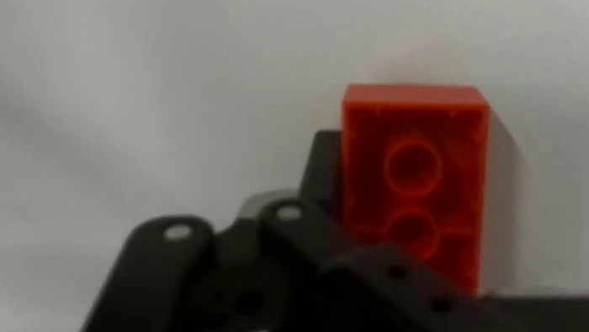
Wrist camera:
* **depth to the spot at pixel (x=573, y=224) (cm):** 16.0
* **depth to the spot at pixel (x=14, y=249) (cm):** 18.6
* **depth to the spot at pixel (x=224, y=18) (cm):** 16.0
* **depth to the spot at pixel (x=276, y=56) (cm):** 16.0
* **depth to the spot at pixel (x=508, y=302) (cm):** 9.1
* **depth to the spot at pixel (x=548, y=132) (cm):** 15.4
